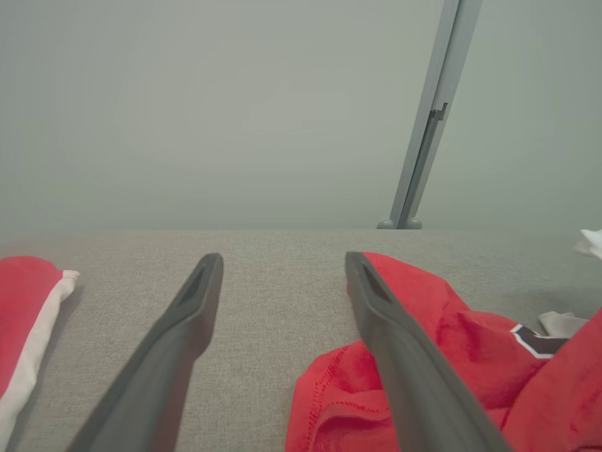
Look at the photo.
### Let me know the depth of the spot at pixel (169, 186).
61.6 cm

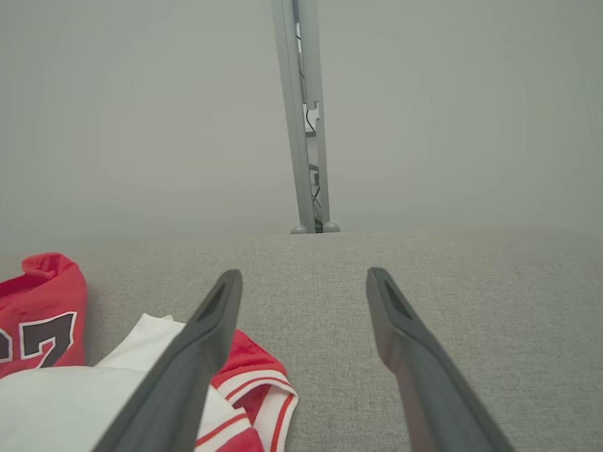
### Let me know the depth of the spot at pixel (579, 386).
18.2 cm

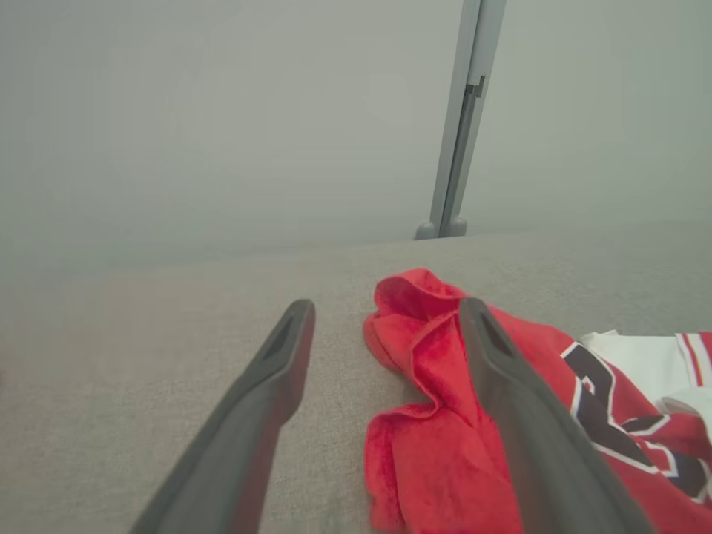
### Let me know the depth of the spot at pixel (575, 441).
5.8 cm

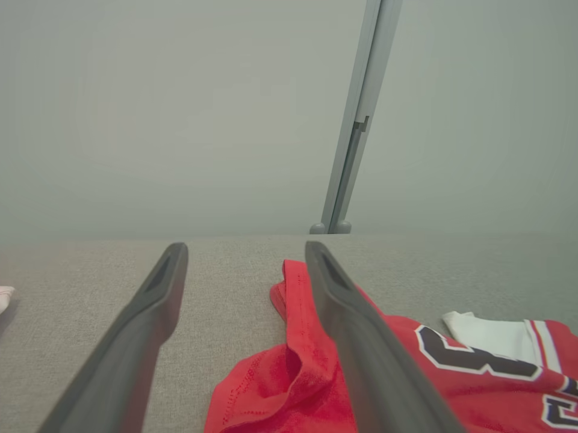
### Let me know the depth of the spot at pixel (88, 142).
52.6 cm

